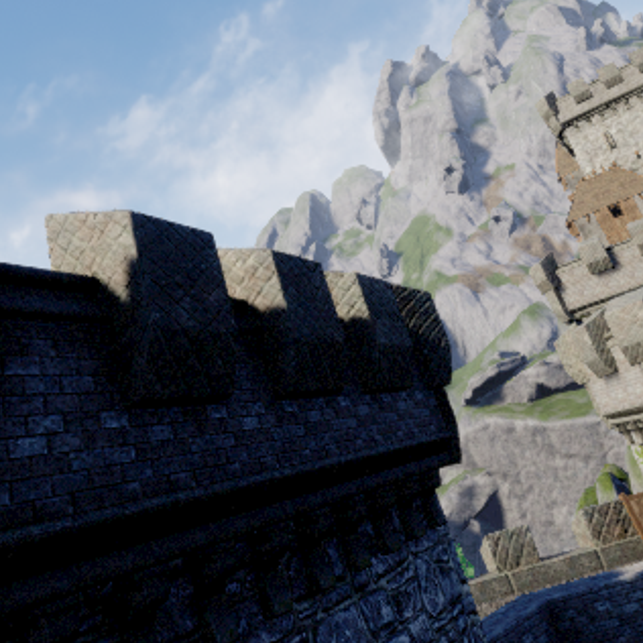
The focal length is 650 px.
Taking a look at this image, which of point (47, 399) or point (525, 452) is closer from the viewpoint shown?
point (47, 399)

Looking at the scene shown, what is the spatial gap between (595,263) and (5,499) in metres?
42.6

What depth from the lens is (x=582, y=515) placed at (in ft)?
73.1

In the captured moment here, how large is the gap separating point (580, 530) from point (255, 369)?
58.9 feet

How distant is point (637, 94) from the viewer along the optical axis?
53.1m

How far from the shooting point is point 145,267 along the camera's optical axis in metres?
6.01

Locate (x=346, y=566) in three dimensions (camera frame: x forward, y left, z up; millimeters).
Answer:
(9287, -245, -3051)

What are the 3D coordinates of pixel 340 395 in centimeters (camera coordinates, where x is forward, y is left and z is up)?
(974, -21, -97)

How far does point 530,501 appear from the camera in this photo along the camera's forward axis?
275 ft

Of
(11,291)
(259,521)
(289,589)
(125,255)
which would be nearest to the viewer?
(11,291)

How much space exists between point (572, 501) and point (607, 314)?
201 ft

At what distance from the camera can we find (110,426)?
5761 mm

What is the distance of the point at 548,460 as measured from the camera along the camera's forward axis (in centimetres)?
8103

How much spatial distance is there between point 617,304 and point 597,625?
35.0ft

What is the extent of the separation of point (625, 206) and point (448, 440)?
4557 centimetres

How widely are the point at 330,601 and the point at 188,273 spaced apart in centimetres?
455

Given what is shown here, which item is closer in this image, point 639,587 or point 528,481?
point 639,587

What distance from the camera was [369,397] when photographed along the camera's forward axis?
1054 cm

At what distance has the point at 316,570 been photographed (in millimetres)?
8393

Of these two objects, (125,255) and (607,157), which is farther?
(607,157)

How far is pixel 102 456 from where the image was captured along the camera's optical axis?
18.3 ft

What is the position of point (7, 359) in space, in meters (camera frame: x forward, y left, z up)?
(5.01, 2.49, -0.28)

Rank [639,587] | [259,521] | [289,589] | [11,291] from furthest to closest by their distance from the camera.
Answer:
[639,587] → [289,589] → [259,521] → [11,291]
